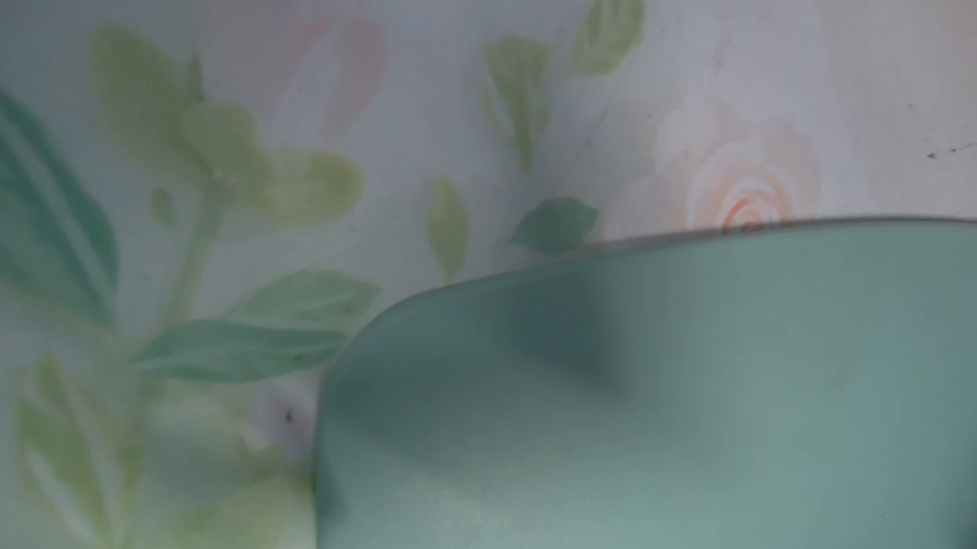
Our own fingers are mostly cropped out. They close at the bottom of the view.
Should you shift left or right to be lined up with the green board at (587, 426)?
Right
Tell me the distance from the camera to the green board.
137 millimetres
